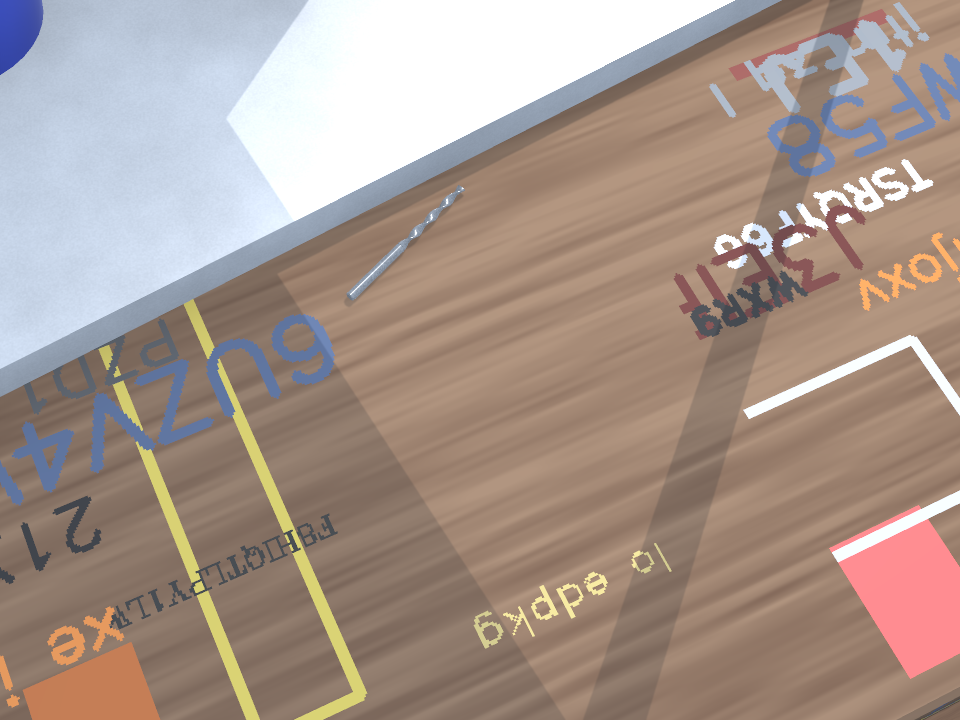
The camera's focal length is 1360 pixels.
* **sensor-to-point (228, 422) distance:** 39.9 cm.
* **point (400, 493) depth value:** 39.0 cm.
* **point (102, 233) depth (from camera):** 41.1 cm.
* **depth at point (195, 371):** 40.6 cm.
